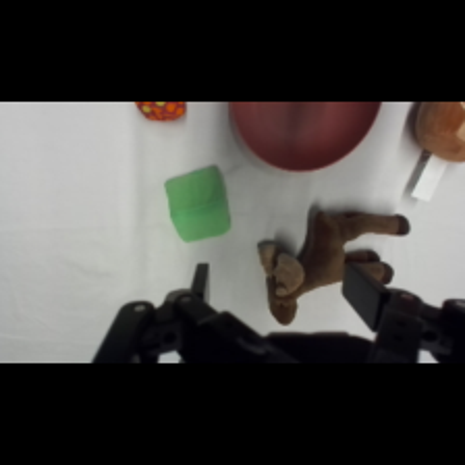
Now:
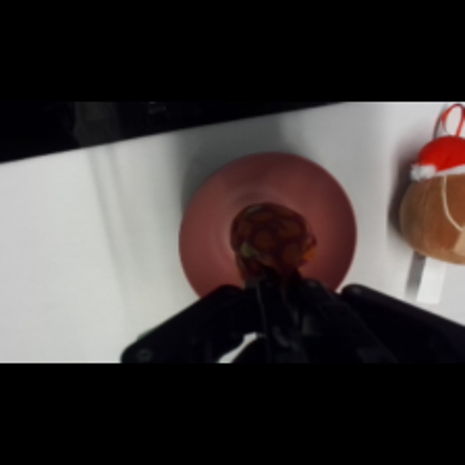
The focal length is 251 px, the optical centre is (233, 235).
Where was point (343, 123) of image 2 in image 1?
out of view
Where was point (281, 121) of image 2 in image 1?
out of view
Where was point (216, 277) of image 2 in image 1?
[251, 129]
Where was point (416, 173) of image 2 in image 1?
out of view
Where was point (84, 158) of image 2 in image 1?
out of view
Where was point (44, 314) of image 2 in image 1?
[92, 139]
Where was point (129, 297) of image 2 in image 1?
[168, 141]
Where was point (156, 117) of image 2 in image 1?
out of view
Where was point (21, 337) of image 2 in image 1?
[68, 156]
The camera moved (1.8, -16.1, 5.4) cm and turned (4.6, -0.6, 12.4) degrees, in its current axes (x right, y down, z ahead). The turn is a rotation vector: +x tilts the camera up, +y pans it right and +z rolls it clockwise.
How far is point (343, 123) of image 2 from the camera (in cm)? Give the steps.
In image 1: out of view, so can't triangulate
Depth ~ 28.1 cm
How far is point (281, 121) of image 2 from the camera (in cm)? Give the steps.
In image 1: out of view, so can't triangulate
Depth ~ 27.7 cm
